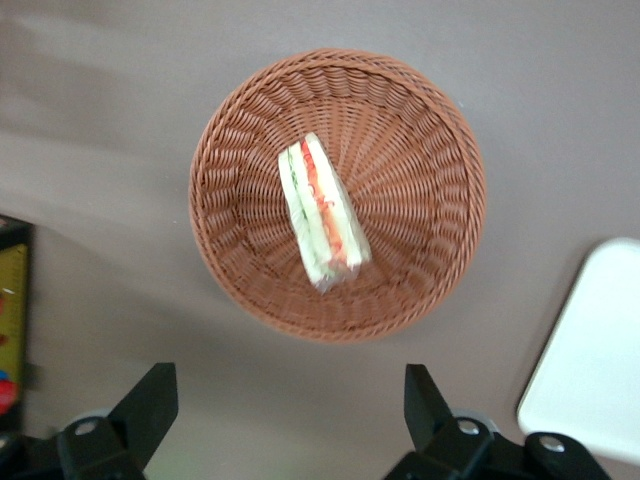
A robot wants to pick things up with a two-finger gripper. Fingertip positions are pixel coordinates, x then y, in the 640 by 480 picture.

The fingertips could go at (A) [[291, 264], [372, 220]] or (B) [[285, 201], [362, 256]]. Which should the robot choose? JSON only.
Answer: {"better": "A", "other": "slips"}

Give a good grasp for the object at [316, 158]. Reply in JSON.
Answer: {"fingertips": [[286, 253], [365, 204]]}

